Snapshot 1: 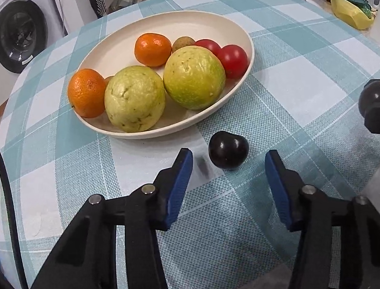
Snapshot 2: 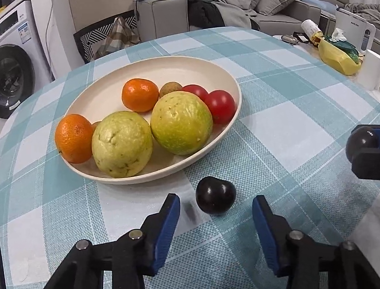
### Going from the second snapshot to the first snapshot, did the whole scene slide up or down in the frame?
up

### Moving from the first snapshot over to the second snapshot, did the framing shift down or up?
up

